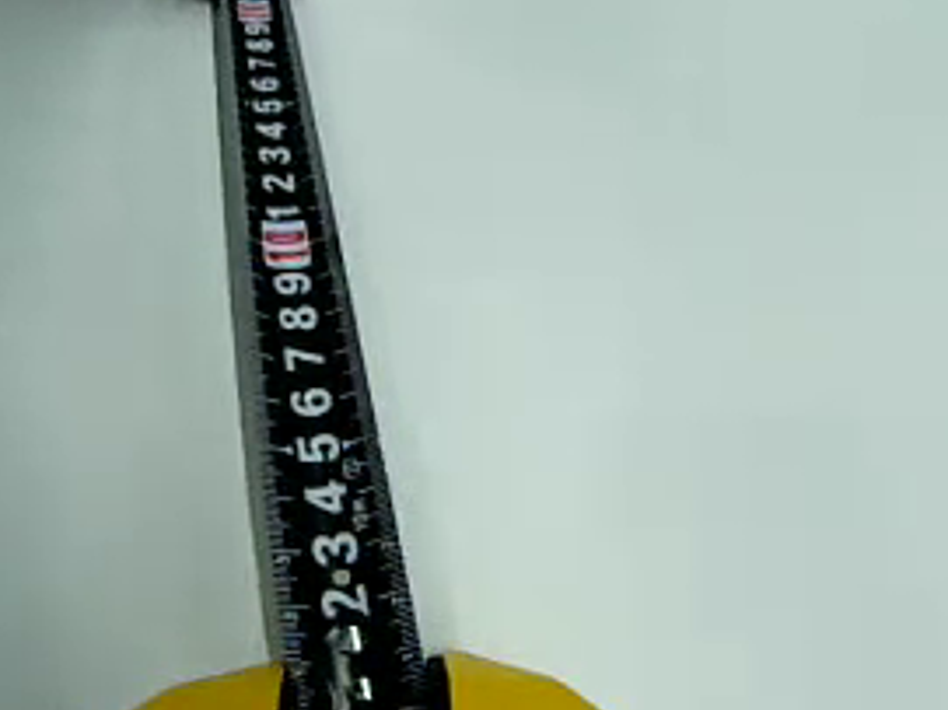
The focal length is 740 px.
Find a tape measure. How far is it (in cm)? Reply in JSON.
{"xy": [344, 617], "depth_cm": 12.0}
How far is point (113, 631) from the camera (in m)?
0.133
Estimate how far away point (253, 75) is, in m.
0.207
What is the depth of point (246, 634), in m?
0.132
